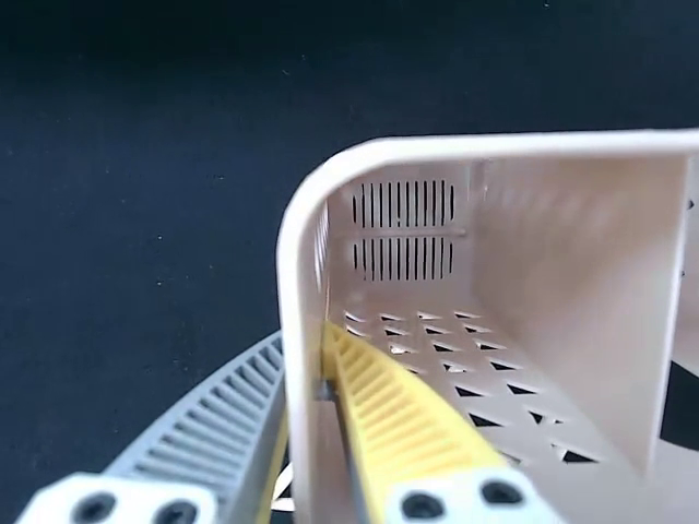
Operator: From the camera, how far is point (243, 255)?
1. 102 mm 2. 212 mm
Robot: 2.
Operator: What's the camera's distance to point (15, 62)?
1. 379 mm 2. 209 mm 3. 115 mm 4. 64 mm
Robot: 2.
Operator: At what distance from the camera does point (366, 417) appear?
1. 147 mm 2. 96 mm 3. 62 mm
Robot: 2.
